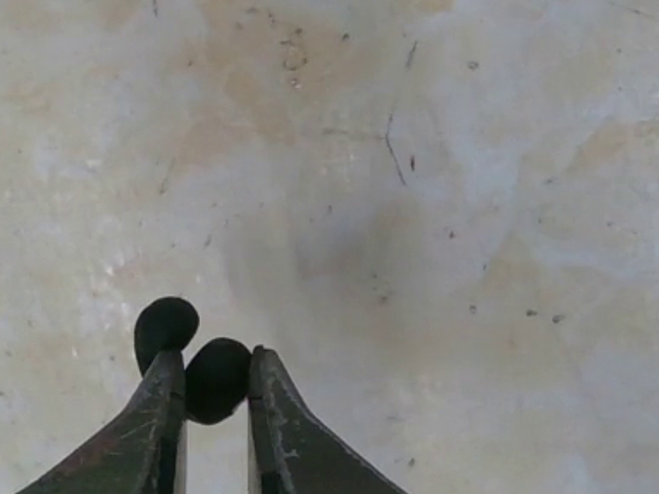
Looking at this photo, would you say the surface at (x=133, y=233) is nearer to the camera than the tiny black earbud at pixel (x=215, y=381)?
no
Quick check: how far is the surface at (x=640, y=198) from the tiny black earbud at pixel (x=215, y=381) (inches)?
approximately 3.8 inches
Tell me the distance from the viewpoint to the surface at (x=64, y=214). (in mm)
approximately 193 millimeters
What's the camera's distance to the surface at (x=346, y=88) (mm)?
approximately 171 millimeters
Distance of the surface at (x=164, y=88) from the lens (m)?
approximately 0.180 meters
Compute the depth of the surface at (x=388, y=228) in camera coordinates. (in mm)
approximately 177 millimeters
